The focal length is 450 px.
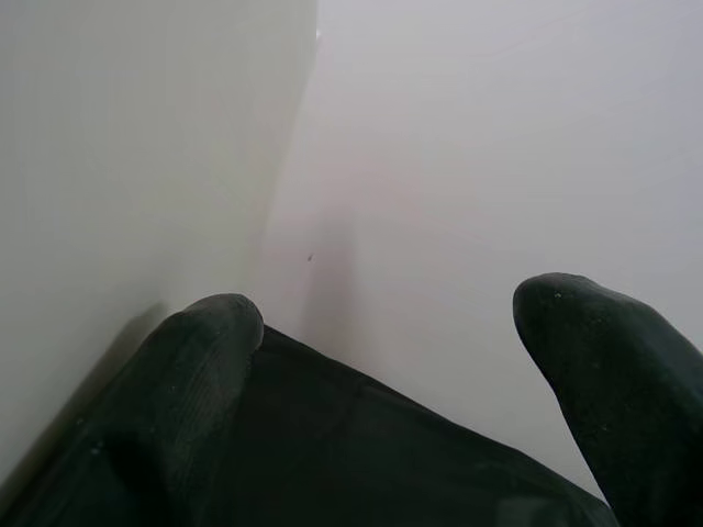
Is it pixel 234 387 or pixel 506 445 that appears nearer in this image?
pixel 234 387

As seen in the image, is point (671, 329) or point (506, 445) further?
point (506, 445)

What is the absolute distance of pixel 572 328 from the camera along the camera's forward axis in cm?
7.9

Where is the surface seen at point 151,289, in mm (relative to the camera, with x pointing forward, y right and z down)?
(93, -42, 7)

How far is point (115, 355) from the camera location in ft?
0.279

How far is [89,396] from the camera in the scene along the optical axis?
0.080 meters

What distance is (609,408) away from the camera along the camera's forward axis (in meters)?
0.071

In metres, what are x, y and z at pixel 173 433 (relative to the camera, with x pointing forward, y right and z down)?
(0.061, -0.024, 0.024)

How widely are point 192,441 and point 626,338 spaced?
2.65 inches

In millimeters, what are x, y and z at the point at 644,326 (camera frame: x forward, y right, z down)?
(68, 45, 11)

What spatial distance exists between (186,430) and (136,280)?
0.122 ft

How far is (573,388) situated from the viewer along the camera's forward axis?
80mm

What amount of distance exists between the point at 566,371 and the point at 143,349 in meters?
0.073

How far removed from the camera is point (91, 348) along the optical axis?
3.09 inches

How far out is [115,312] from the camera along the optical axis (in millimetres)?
83

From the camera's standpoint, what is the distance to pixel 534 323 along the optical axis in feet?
0.306

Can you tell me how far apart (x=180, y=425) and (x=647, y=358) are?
0.067 m

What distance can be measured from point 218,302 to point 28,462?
4.0 cm

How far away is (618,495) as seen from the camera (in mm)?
70
